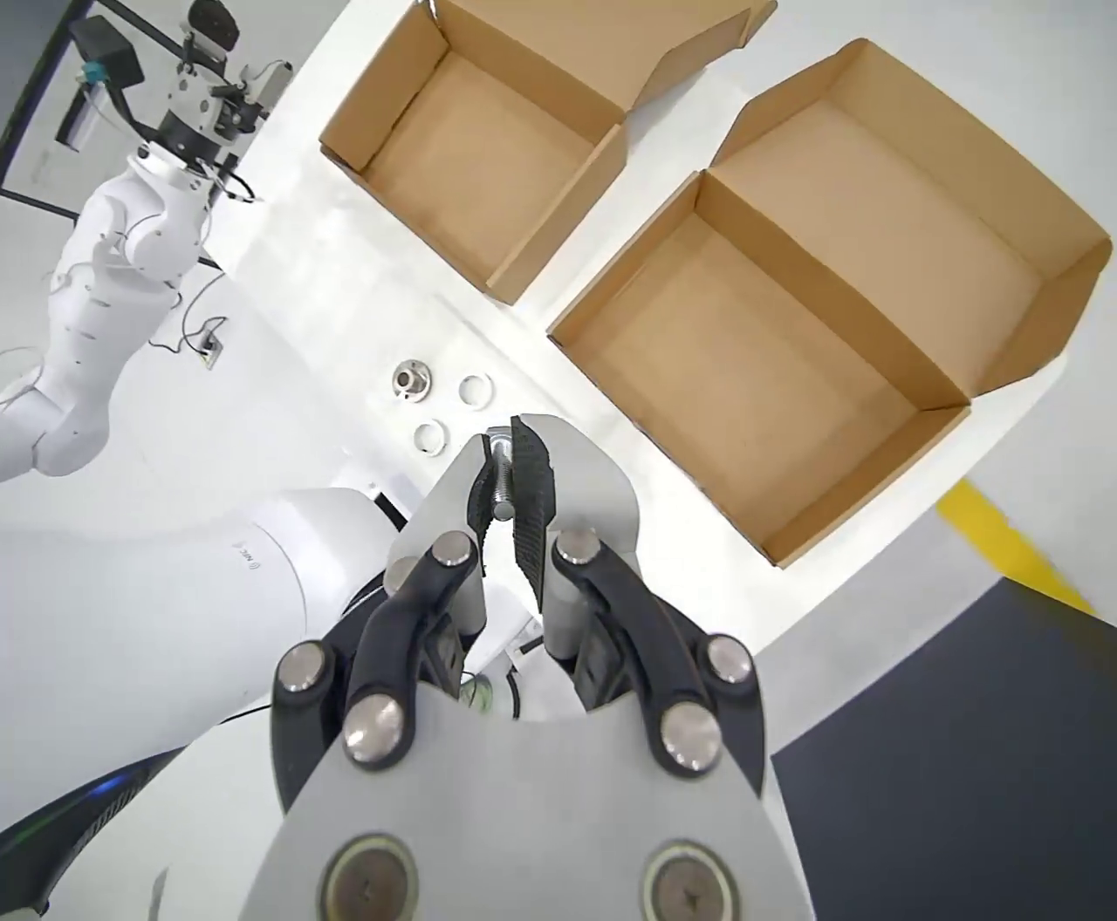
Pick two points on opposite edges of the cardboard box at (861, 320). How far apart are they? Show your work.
Physical size ≈ 31.2 cm
Edges: (709, 168), (960, 419)
Size in the image = √((960 - 709)² + (419 - 168)²) = 355 px
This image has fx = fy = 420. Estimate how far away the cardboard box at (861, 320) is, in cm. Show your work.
Depth = focal length × physical size / size in the image = 420 × 31.2 / 355 = 36.9 cm
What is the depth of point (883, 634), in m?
1.007
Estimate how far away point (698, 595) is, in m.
0.459
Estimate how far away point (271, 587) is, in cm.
44.6
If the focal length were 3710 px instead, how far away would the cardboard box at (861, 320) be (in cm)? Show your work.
Depth = focal length × physical size / size in the image = 3710 × 31.2 / 355 = 326.1 cm
